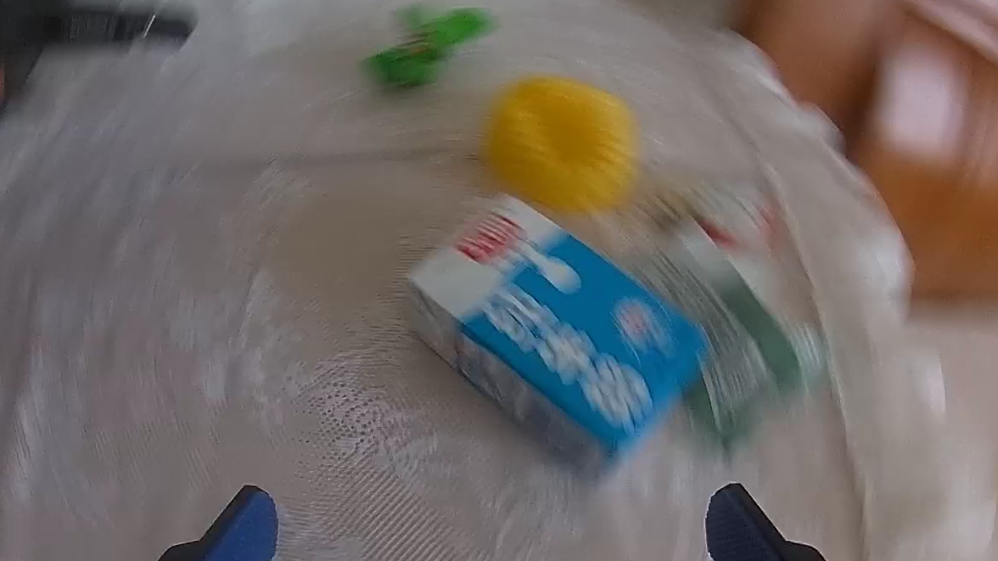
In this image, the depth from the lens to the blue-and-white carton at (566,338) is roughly 0.188 m.
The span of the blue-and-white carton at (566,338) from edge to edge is 0.103 m.
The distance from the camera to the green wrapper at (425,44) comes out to 0.285 m.
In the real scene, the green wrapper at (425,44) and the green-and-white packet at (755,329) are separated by 0.250 m, point to point.
